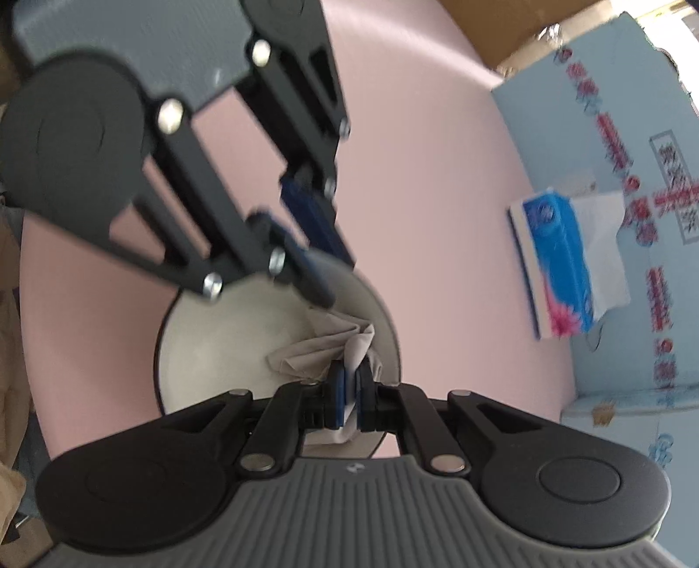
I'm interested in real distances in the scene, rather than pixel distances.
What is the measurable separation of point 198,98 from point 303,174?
0.053 metres

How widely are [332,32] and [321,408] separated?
33.5 cm

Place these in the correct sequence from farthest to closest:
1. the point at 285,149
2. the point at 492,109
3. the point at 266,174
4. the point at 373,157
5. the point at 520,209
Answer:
1. the point at 492,109
2. the point at 520,209
3. the point at 373,157
4. the point at 266,174
5. the point at 285,149

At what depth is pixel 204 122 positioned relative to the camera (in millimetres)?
174

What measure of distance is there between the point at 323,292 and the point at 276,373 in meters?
0.047

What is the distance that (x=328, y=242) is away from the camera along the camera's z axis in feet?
0.439

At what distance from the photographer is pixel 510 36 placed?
14.10 inches

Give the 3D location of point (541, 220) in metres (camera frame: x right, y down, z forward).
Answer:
(0.196, -0.071, 0.290)

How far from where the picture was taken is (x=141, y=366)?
0.137m

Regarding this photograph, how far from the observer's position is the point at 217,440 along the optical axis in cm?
6.1

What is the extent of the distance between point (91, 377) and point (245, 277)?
10.9 cm

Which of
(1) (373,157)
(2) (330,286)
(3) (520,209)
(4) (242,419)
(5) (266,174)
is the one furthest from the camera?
(3) (520,209)

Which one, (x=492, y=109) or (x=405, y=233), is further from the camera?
(x=492, y=109)

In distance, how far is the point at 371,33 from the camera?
283mm

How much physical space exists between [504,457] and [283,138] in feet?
0.396

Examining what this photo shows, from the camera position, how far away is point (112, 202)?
0.060 meters

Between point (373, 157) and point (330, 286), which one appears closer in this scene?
point (330, 286)

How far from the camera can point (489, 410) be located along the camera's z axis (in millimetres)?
83

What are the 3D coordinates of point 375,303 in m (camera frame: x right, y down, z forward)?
(0.010, 0.006, 0.147)

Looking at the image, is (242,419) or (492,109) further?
(492,109)

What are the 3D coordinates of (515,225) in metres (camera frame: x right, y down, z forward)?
(0.178, -0.070, 0.320)

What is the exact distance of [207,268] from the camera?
0.087 m

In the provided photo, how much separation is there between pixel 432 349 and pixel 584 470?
0.194 m
